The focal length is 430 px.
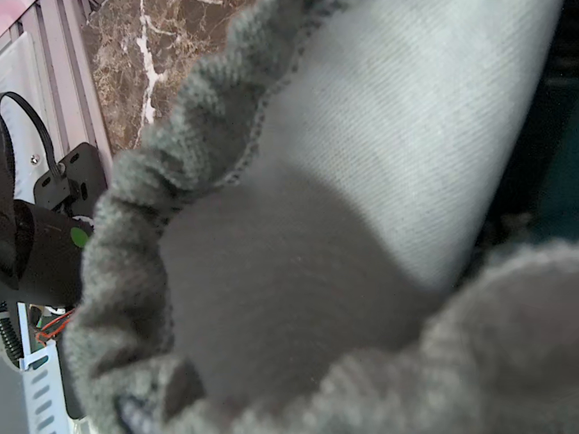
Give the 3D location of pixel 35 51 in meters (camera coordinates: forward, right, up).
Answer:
(0.458, -0.265, 0.160)

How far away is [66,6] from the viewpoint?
456 mm

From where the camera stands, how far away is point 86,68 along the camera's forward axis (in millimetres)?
414

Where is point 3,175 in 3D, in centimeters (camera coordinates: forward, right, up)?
(25.3, -16.7, 2.2)

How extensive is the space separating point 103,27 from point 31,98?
0.100 m

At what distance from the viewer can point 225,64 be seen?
0.084 meters

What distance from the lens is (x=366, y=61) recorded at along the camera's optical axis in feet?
0.269

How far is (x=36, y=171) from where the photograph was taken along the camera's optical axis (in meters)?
0.393

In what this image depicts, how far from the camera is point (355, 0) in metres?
0.078

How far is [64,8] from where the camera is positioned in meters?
0.458

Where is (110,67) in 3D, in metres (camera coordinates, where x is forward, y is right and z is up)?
(0.398, -0.163, 0.126)

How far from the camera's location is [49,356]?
1.082 ft

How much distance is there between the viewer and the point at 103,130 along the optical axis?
0.378 metres
